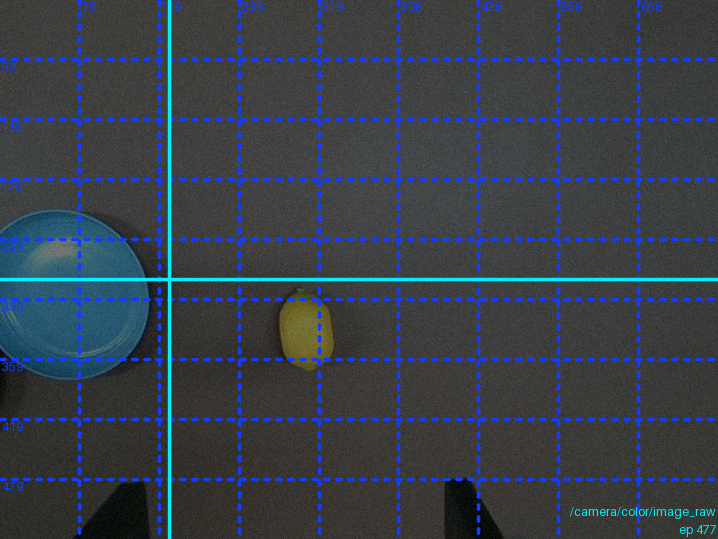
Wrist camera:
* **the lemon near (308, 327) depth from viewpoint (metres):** 0.544
